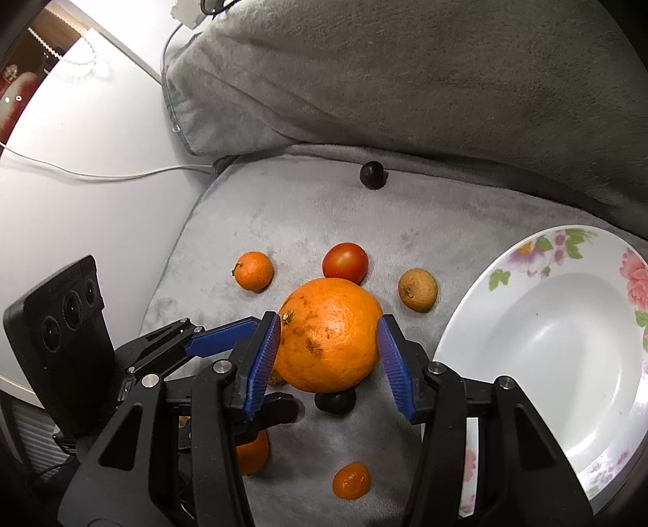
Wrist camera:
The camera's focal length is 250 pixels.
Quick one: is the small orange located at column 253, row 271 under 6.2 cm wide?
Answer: yep
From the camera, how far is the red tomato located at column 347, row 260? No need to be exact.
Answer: 17 cm
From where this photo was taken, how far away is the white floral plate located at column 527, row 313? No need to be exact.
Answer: 11 cm
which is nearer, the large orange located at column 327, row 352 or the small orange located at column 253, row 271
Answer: the large orange
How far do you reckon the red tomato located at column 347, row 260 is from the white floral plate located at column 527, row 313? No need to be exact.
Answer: 12 cm
